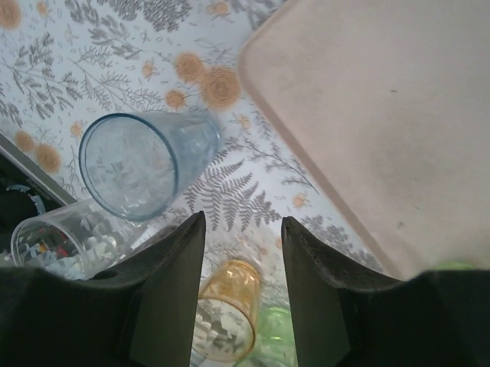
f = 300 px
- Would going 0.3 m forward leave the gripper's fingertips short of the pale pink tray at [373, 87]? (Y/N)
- N.
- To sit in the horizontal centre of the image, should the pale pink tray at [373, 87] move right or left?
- Left.
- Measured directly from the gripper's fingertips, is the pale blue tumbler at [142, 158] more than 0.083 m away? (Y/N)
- Y.
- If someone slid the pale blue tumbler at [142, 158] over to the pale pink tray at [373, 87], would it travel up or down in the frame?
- Up.
